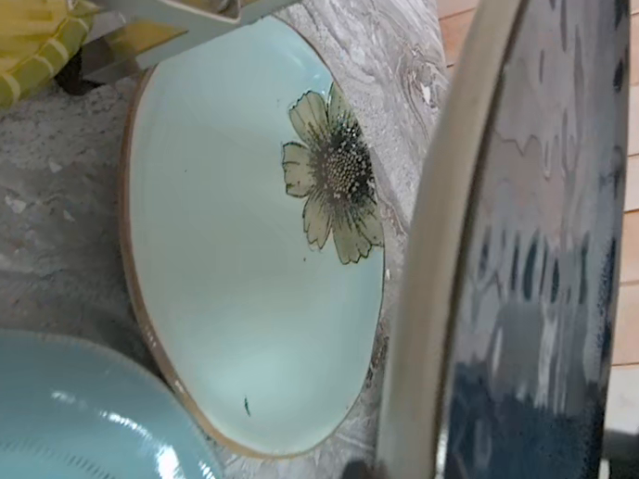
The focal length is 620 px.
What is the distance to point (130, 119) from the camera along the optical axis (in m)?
0.239

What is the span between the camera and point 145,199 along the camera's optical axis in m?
0.265

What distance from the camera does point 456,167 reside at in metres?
0.078

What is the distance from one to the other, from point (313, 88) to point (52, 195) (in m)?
0.170

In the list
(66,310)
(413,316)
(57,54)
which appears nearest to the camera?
(413,316)

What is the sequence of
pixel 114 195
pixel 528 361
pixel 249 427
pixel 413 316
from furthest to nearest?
1. pixel 249 427
2. pixel 114 195
3. pixel 528 361
4. pixel 413 316

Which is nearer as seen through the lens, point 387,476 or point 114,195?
point 387,476

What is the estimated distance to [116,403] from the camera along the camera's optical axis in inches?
8.88

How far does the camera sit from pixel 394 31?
51.5 cm

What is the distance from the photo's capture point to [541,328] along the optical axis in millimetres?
146

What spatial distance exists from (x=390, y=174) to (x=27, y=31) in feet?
1.007

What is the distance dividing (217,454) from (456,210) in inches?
9.49

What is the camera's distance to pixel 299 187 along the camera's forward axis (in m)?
0.358

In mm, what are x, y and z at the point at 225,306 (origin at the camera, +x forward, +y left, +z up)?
(304, 41, -26)

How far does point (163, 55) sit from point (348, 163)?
18.4cm

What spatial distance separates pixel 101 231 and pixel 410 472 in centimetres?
19.7

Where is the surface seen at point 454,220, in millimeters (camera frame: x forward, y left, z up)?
(77, -17, 2)

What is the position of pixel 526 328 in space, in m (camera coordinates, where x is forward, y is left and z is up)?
(0.137, -0.046, -0.018)

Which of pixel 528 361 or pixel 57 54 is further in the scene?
pixel 57 54

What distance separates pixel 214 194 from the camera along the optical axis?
30.2cm

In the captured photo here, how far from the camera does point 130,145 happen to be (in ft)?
0.778

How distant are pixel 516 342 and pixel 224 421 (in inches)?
6.50

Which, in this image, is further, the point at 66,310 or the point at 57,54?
the point at 66,310
